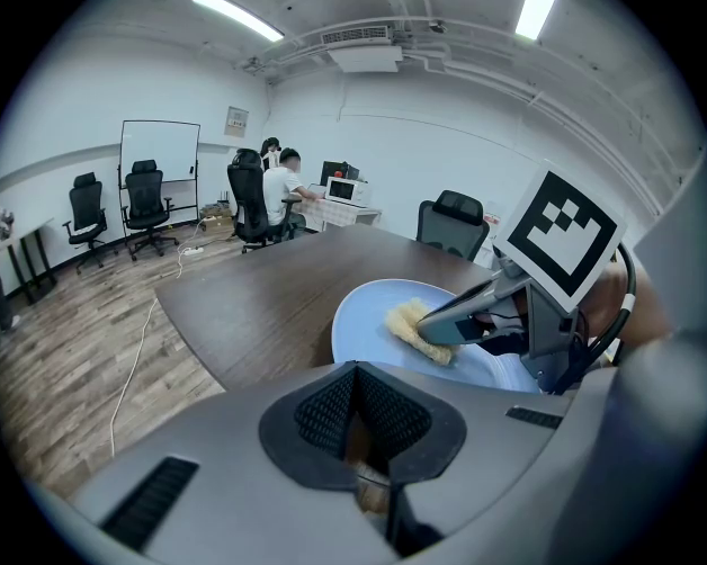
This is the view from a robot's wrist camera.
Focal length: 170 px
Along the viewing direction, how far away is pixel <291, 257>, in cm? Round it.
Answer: 33 centimetres.
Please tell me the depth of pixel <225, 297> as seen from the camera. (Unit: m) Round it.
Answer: 0.19 metres.
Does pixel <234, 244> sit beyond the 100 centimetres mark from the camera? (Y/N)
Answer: Y.
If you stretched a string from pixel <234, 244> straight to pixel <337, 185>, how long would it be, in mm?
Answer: 1663 millimetres.
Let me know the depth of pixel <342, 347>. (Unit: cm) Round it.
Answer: 15 centimetres.
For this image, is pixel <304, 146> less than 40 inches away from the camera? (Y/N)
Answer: N.
